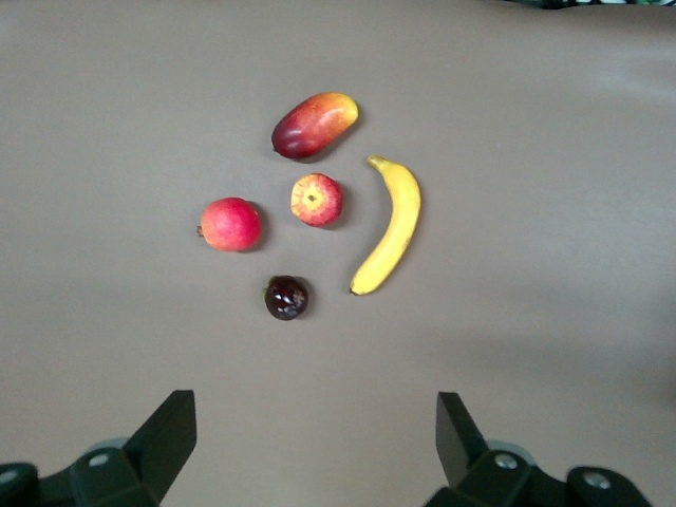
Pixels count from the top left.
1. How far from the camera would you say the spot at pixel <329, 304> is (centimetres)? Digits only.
59
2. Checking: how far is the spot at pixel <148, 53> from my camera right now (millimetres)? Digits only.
611
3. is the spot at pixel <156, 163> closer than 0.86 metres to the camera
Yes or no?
yes
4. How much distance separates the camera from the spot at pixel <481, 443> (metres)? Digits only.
0.12
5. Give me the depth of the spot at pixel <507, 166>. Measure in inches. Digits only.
22
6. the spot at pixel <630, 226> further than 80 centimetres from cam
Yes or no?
no
